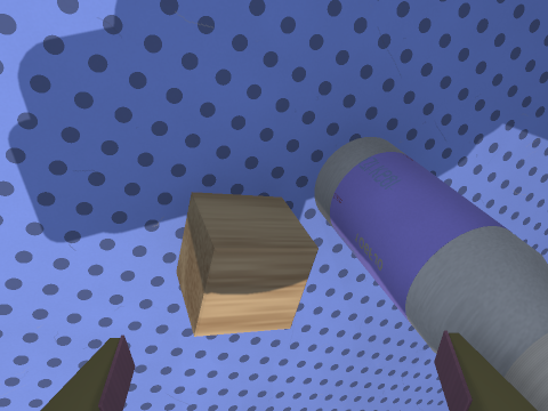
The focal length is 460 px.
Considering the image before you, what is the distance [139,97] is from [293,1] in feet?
0.191

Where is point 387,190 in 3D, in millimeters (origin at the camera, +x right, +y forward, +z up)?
(39, 154, 5)

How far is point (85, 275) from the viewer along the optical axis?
172mm

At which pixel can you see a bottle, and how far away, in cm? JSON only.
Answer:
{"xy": [469, 279], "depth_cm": 12.0}

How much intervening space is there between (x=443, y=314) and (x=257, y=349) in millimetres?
127

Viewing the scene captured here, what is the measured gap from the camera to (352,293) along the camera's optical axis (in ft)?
0.762

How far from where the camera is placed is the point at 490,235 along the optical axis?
0.127 meters

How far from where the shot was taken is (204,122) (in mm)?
157

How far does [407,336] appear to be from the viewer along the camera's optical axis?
27.0 cm

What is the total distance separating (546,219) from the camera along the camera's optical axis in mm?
259

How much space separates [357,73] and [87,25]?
0.092 meters

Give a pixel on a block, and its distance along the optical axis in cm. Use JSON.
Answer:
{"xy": [242, 263], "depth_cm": 14.6}

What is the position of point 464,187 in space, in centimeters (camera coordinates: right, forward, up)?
(9.3, 22.0, 0.9)

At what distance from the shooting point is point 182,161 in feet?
0.531

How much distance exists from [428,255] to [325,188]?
5.8 centimetres

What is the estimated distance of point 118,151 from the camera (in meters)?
0.152
